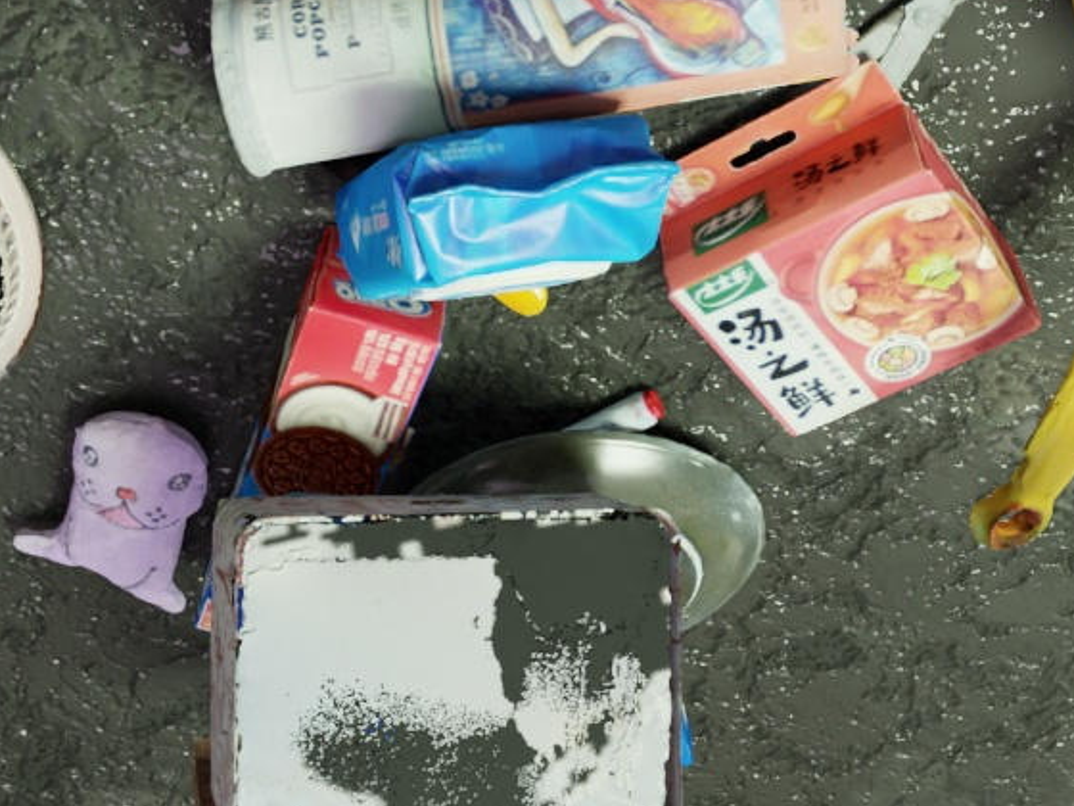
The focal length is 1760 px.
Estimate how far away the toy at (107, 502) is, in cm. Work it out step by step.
Edges: (13, 536), (184, 607)
Actual size ~ 8.2 cm
Size in the image = sqrt((184 - 13)**2 + (607 - 536)**2) = 185 px
Distance from the camera = focal length * actual size / size in the image = 1760 * 8.2 / 185 = 78.0 cm
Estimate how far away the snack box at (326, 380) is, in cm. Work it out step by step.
Edges: (337, 229), (245, 498)
Actual size ~ 12.2 cm
Size in the image = sqrt((337 - 245)**2 + (498 - 229)**2) = 284 px
Distance from the camera = focal length * actual size / size in the image = 1760 * 12.2 / 284 = 75.6 cm
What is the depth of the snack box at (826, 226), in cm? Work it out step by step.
Edges: (693, 327), (966, 187)
Actual size ~ 12.0 cm
Size in the image = sqrt((966 - 693)**2 + (327 - 187)**2) = 307 px
Distance from the camera = focal length * actual size / size in the image = 1760 * 12.0 / 307 = 68.8 cm
